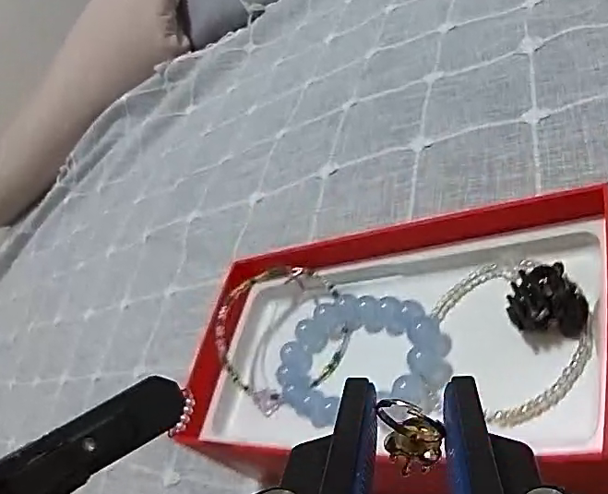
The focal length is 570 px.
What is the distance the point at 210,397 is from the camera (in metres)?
0.25

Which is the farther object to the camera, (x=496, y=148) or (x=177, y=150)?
(x=177, y=150)

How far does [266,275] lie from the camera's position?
0.27 meters

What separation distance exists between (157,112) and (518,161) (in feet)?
1.81

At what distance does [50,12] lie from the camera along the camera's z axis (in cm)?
177.5

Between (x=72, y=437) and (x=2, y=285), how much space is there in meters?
0.77

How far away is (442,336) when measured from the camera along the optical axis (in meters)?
0.19

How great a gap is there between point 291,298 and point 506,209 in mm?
110

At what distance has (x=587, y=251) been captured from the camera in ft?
0.57

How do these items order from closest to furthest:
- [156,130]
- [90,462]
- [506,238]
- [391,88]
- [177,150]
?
[90,462]
[506,238]
[391,88]
[177,150]
[156,130]

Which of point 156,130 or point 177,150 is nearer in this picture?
point 177,150

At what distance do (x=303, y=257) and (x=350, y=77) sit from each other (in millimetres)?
249

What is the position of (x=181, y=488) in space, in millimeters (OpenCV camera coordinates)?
(-73, 133, 296)

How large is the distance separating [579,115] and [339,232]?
0.15 m

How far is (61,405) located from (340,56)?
0.40 m

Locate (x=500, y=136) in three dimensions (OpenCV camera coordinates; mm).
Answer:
(106, -61, 293)

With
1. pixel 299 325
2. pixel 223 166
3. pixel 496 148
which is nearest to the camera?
pixel 299 325

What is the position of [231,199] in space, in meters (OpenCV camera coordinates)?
(-0.058, -0.037, 0.450)

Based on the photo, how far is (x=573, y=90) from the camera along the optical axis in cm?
27.7

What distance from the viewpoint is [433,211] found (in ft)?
0.96

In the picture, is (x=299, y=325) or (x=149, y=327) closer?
(x=299, y=325)

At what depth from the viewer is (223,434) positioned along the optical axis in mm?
237

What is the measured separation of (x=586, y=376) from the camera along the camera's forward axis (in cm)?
15.3
